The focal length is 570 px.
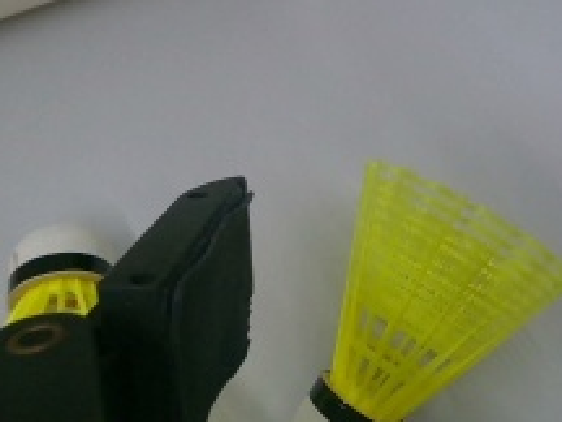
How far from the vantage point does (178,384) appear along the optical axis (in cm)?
7.2

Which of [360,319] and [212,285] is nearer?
[212,285]

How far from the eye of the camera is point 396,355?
13.9 cm

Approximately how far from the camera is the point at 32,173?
7.88 inches

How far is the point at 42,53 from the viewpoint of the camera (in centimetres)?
21.6

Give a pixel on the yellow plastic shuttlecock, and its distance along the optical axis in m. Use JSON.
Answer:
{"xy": [435, 300], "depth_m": 0.135}

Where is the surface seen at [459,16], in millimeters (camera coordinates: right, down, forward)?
(70, -76, 210)

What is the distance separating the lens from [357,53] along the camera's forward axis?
20.8 centimetres

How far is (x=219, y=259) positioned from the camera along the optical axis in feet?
0.28

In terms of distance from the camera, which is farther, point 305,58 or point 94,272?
point 305,58

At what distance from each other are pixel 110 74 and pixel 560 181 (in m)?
0.16

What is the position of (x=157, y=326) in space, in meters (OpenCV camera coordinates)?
(-0.014, 0.013, 0.070)

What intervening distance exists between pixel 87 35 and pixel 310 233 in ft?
0.37

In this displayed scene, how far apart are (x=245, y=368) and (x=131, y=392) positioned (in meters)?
0.10

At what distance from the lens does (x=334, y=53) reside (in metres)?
0.21

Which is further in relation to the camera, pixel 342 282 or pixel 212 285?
pixel 342 282

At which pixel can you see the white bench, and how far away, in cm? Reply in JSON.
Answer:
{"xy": [456, 61], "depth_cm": 20.4}

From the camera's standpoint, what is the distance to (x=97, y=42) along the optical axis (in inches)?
8.51

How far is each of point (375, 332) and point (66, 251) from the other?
0.09m
